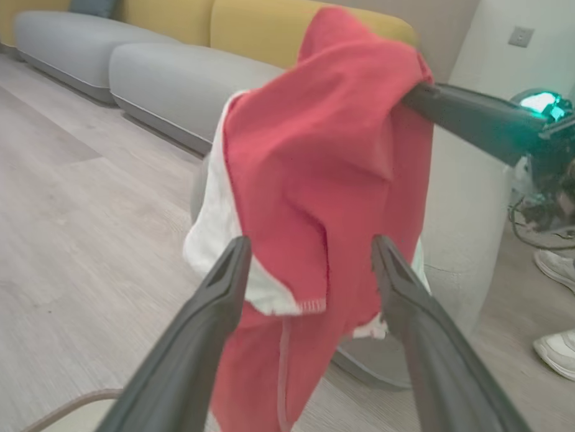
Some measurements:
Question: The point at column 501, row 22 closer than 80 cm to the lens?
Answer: nope

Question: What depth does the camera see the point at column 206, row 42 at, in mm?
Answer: 1910 mm

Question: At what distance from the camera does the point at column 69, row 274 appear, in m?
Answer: 0.758 m

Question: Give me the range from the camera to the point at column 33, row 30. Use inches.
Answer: 76.3 in

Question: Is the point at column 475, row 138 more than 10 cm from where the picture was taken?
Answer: yep

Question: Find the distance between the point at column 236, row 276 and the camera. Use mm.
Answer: 95 mm

